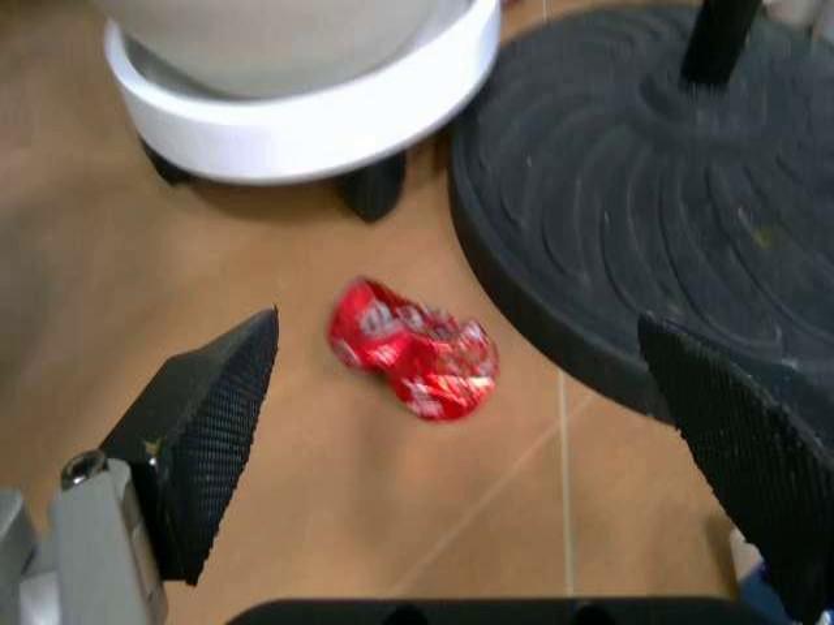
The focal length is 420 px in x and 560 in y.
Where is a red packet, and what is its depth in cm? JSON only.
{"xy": [415, 353], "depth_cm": 27.3}
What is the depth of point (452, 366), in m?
0.279
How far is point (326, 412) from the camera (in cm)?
30.0
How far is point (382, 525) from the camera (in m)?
0.260
